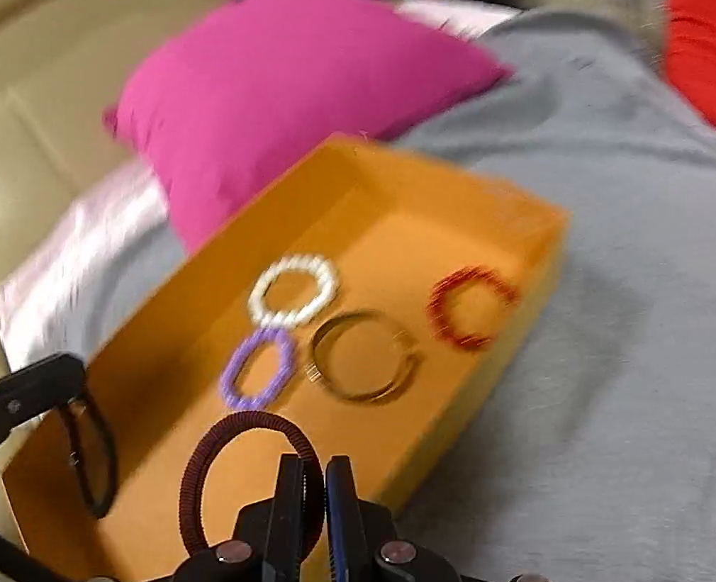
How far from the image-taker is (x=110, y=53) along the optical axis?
1.733 feet

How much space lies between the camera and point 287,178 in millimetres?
319

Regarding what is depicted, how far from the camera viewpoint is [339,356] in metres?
0.27

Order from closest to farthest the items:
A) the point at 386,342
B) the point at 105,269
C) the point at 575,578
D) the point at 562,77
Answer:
the point at 575,578 < the point at 386,342 < the point at 105,269 < the point at 562,77

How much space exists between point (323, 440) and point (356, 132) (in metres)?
0.26

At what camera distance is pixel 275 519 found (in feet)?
0.27

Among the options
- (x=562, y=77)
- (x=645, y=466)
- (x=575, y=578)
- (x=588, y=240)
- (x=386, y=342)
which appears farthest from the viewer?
(x=562, y=77)

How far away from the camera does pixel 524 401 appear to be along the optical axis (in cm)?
23.8

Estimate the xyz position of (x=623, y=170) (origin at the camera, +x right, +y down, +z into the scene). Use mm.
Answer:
(277, -134, 384)

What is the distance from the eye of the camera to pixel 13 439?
1.035 ft

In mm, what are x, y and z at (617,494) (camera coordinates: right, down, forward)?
(146, 103, 189)

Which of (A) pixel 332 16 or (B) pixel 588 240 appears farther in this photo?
(A) pixel 332 16

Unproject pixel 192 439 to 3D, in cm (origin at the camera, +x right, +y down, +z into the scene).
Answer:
(-10.5, 9.3, 25.1)

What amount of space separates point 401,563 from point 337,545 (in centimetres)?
1.5

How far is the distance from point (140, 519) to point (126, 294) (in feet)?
0.71

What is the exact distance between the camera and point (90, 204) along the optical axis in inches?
19.61

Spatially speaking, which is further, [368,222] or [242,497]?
[368,222]

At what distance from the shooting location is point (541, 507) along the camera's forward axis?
0.637 ft

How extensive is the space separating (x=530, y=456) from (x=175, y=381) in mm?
237

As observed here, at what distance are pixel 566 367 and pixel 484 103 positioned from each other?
31.3cm

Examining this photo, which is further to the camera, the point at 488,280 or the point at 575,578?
the point at 488,280

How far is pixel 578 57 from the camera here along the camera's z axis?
485 millimetres

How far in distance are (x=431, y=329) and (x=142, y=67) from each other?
0.47 meters
